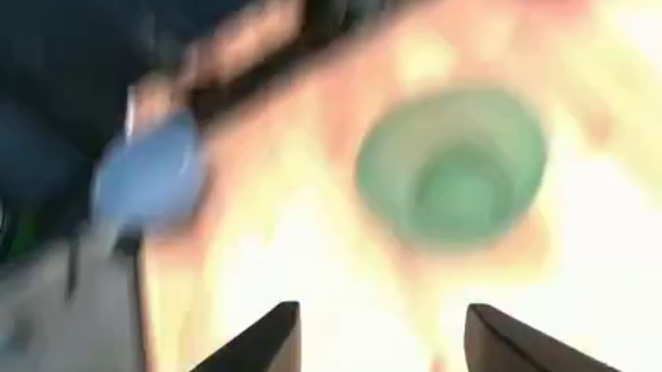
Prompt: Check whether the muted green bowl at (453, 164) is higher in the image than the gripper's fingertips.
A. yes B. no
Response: A

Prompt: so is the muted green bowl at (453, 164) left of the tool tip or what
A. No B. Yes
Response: A

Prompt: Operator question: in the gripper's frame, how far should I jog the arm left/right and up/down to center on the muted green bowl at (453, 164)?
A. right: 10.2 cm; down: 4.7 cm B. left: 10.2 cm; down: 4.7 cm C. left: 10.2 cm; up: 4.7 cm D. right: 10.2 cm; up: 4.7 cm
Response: A

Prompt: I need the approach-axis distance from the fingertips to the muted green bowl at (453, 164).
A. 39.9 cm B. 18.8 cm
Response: A

